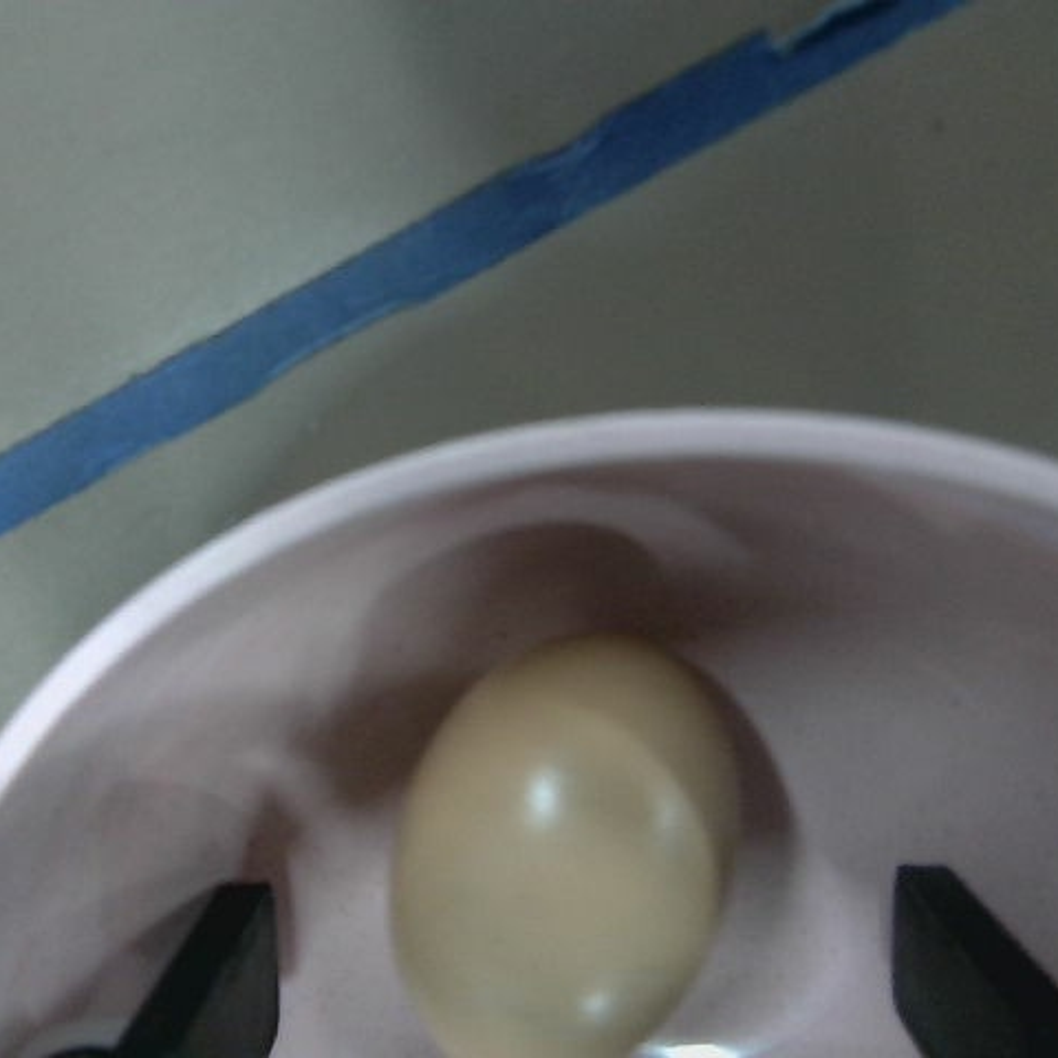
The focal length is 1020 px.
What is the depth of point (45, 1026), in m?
0.143
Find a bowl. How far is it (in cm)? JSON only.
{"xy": [937, 622], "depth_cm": 14.4}
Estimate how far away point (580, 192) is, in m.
0.139
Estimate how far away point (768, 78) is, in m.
0.136
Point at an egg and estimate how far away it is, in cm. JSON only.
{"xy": [569, 836], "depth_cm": 12.5}
